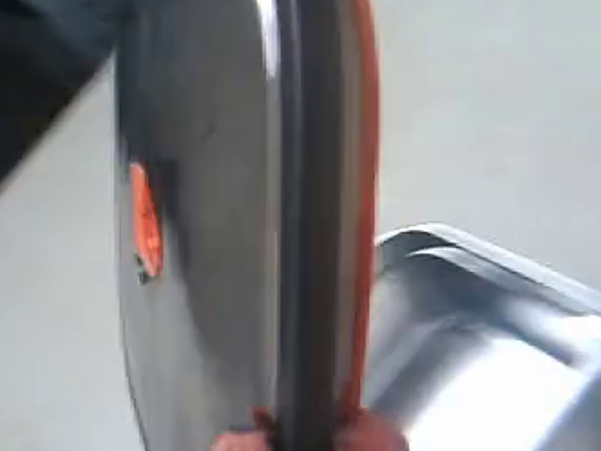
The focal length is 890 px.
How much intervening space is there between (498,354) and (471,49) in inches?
9.14

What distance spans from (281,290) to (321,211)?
0.011 metres

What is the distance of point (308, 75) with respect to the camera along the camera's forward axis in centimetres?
10.0

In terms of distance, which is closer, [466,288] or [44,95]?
[466,288]

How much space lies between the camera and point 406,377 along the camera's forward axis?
0.407 m

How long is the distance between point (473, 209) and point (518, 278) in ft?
0.339

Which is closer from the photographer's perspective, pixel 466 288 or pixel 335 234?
pixel 335 234

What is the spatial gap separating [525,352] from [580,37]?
203 mm

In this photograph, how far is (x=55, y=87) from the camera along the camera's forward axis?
2140 millimetres

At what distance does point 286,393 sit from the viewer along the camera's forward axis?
4.04 inches

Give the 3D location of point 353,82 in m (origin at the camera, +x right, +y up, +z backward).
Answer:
(0.006, 0.016, -0.102)

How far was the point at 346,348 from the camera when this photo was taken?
4.06 inches

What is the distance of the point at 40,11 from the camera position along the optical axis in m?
1.667

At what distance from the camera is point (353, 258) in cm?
10.3

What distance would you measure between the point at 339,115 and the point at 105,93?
0.854 m

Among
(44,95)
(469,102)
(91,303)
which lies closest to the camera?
(469,102)

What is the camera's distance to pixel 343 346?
10.2cm

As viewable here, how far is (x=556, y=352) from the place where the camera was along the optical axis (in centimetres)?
36.7

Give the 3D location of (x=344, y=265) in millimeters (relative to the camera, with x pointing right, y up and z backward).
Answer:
(5, -5, -102)

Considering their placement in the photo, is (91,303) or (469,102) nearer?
(469,102)

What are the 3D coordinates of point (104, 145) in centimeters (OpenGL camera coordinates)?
(-18.4, 7.4, -84.2)

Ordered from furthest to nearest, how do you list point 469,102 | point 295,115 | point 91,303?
point 91,303 → point 469,102 → point 295,115

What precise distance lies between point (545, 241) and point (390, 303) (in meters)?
0.081
